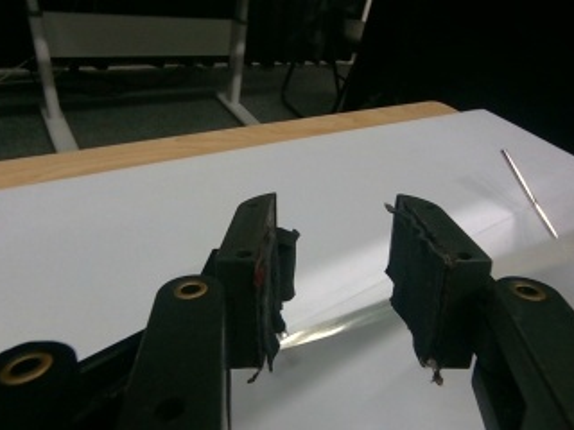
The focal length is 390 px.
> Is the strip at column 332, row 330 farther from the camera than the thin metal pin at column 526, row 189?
no
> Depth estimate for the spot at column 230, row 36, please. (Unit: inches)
68.3 inches
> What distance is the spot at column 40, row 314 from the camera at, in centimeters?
20.8 centimeters
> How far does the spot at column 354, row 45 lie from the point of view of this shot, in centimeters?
162.5 centimeters
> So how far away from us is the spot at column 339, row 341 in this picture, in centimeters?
22.6 centimeters
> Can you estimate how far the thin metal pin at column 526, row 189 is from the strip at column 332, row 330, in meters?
0.321 meters
